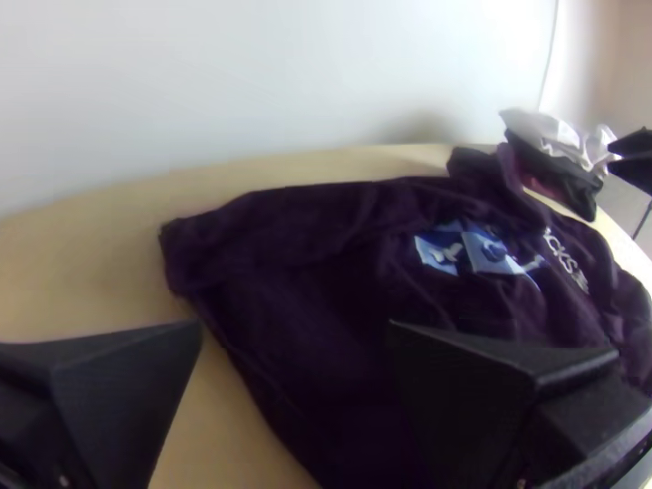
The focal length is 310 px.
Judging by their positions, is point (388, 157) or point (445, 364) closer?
point (445, 364)

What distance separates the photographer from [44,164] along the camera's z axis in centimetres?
39.0

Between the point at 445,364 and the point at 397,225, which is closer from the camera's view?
the point at 445,364

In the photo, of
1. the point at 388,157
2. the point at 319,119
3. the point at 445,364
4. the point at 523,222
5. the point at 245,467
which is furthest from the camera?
the point at 319,119

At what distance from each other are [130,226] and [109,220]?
4.3cm

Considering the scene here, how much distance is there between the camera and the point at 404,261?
1.054 ft

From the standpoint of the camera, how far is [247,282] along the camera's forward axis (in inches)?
10.53

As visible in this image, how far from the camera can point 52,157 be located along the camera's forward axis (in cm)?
39.3

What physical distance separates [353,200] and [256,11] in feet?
1.260

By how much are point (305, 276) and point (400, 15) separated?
0.596 m

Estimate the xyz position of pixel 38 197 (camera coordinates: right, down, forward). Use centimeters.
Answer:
(-55.9, -9.8, 41.4)

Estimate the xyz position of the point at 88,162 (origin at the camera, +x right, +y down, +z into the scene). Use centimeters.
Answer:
(-43.4, -15.7, 44.1)

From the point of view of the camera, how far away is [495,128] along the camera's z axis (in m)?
0.871

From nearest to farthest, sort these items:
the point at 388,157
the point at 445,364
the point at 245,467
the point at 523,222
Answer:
the point at 445,364 < the point at 245,467 < the point at 523,222 < the point at 388,157

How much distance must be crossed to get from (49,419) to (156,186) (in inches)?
17.04

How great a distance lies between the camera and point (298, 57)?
0.511 meters

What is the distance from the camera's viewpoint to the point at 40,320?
0.208 m

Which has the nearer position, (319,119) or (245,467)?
(245,467)

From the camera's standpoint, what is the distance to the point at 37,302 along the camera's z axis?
222mm

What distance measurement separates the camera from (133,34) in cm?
34.9

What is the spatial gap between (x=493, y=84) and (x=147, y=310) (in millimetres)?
998

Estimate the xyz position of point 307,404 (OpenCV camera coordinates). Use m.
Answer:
(-0.011, 0.110, 0.195)

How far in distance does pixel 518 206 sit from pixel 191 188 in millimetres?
462
